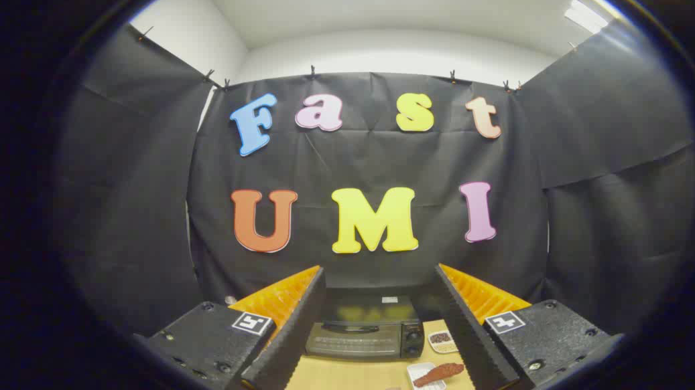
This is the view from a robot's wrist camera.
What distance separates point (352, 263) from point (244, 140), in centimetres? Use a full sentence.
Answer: distance from point (352, 263) to point (244, 140) is roughly 81.8 cm
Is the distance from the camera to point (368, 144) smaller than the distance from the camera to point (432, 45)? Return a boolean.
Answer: True
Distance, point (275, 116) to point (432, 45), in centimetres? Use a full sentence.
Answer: Going straight from point (275, 116) to point (432, 45) covers 149.4 cm.
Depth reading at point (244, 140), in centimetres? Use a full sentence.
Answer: Point (244, 140) appears at a camera distance of 94.2 cm.
